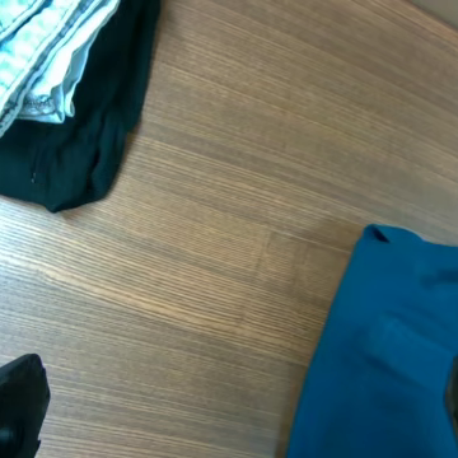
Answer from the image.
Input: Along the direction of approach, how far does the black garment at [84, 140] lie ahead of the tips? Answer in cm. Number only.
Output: 22.9
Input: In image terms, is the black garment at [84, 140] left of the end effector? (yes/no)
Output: Yes.
